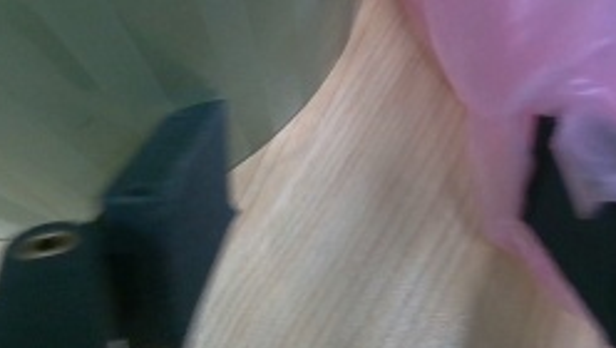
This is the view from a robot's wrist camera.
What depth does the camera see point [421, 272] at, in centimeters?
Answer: About 11.3 centimeters.
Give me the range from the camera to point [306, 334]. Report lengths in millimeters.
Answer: About 110 millimeters.
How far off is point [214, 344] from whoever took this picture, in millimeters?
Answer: About 111 millimeters.
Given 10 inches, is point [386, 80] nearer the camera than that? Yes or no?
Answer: Yes.
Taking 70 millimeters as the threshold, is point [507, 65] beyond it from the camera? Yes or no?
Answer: Yes.
